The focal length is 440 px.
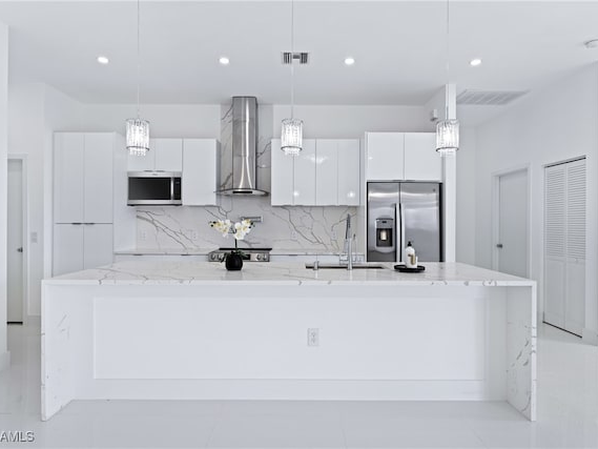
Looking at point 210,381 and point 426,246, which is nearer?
point 210,381

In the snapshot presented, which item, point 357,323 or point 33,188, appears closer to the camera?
point 357,323

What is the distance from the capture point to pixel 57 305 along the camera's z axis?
268 cm

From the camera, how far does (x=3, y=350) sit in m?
3.58

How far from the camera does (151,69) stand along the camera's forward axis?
14.8 feet

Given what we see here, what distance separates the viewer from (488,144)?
660 centimetres

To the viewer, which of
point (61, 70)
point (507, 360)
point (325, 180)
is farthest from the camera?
point (325, 180)

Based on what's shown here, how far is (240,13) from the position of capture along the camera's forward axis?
11.0ft

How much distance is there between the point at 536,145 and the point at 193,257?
4.32 meters

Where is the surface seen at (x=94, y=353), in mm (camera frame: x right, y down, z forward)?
(-1355, 855, 2921)

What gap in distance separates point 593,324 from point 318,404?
10.3 feet

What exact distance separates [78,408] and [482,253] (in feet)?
19.2

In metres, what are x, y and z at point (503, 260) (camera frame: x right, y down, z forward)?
(2.92, 0.51, 6.31)

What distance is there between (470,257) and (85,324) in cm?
583

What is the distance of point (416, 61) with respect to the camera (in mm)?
4285

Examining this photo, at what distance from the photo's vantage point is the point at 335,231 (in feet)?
19.0

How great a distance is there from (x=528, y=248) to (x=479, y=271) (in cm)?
310

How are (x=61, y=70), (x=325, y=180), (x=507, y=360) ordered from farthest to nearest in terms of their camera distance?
(x=325, y=180) > (x=61, y=70) > (x=507, y=360)

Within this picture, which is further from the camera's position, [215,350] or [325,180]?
[325,180]

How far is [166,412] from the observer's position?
2.73m

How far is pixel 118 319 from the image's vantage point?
2.92 meters

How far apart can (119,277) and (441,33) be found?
3126mm

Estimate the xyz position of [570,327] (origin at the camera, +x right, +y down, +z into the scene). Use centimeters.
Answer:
(292, 111, 478)
